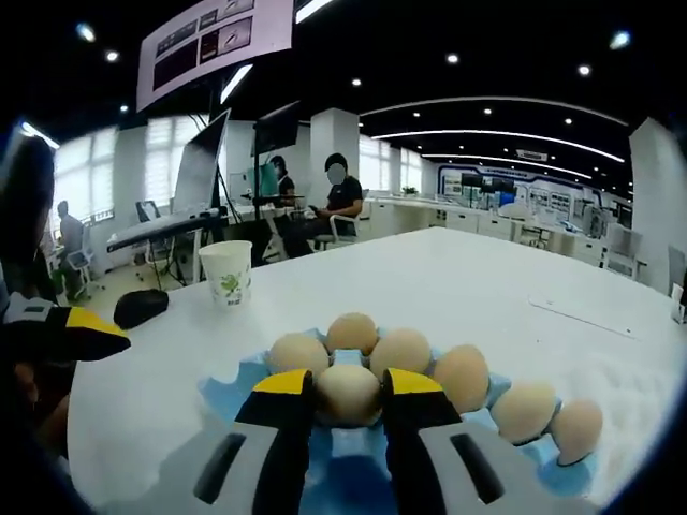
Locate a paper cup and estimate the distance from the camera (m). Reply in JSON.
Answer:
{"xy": [228, 274], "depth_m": 0.237}

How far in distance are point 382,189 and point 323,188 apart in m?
2.402

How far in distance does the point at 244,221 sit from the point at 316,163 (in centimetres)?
297.5

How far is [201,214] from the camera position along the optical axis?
38.6 cm

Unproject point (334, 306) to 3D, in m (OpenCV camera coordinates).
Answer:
(-0.017, 0.052, 0.293)

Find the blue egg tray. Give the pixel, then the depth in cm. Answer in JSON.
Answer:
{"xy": [227, 398], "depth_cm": 11.9}

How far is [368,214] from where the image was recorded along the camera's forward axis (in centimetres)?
336.3

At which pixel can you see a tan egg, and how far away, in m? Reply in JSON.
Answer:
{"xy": [346, 394], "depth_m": 0.093}

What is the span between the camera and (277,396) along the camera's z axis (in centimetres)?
7.4

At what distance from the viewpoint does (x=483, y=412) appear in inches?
3.44

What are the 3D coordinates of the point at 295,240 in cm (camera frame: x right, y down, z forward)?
(-47.0, -23.1, 201.8)

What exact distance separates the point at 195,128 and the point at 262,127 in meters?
3.376

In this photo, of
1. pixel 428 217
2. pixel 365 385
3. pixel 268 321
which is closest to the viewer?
pixel 365 385

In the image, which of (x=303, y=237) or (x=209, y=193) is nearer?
(x=209, y=193)

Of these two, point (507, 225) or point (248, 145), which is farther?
point (248, 145)

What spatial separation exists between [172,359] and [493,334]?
35.0cm

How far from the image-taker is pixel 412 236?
737mm

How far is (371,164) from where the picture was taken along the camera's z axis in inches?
223.15

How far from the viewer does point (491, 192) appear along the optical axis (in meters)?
4.474

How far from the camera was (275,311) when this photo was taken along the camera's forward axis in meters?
0.274
